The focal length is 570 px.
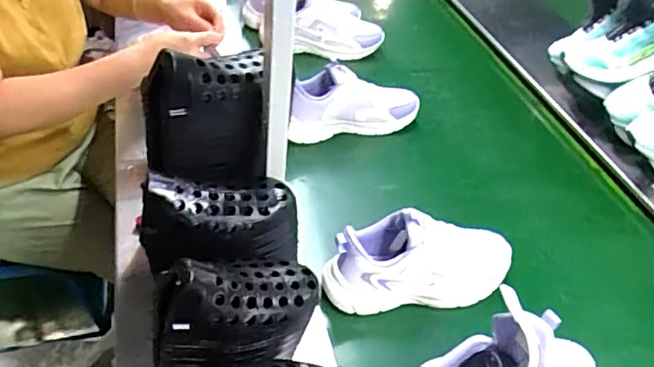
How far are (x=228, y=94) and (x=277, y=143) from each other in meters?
0.067

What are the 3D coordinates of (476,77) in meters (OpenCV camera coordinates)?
(0.297, -0.210, 1.126)

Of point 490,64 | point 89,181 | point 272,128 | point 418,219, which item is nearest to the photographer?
point 272,128

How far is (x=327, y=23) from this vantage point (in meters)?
1.161

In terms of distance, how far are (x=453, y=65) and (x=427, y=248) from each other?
56.9 centimetres

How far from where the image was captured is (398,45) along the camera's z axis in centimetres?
117.4

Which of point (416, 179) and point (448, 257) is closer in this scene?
point (448, 257)

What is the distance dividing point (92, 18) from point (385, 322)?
1346 mm

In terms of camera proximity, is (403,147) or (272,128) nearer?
(272,128)

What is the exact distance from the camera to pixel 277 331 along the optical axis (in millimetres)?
489

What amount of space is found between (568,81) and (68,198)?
939 mm

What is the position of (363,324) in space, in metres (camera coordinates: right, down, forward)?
(0.047, 0.180, 0.719)

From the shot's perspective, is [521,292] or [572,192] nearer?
[521,292]

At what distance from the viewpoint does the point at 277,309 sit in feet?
1.574

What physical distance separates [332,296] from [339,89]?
0.361 m

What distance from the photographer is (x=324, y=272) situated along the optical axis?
71.2 centimetres

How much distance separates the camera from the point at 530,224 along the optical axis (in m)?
0.870

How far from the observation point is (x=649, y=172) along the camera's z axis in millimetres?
911

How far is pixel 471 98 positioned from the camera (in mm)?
1109

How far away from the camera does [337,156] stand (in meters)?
0.944

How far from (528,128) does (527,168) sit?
11.0 cm

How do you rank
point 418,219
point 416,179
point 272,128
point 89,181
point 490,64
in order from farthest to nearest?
point 490,64
point 89,181
point 416,179
point 418,219
point 272,128

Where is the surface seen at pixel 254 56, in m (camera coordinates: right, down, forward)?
(-0.076, -0.132, 0.588)
